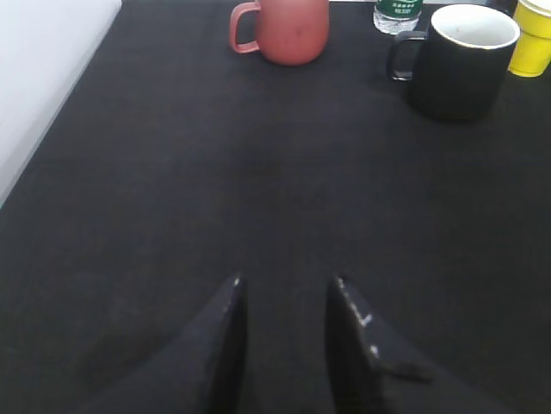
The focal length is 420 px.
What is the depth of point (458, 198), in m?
0.37
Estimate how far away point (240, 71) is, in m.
0.50
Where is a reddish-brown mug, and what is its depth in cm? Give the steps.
Pixel: (291, 34)
Opposite edges: (230, 32), (328, 32)
Size in pixels = 328 − 230 = 98 px
Physical size ≈ 11.6 cm
Distance from the camera = focal length × physical size ÷ size in pixels = 420 × 11.6 ÷ 98 = 49.7 cm
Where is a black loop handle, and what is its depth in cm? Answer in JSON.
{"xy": [397, 75], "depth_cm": 45.9}
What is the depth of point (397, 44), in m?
0.43
